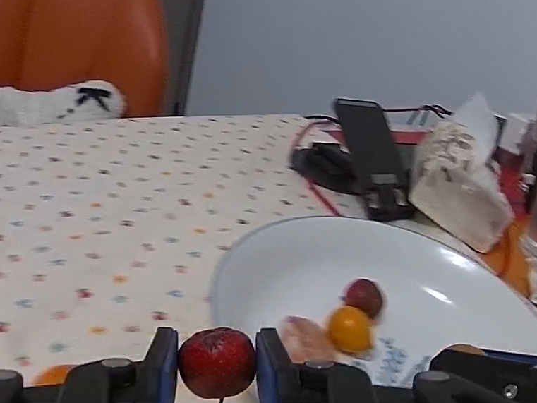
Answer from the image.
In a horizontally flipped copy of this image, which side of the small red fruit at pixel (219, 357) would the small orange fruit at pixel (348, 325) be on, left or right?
left
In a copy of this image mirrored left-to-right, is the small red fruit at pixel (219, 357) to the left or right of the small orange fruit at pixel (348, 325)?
right
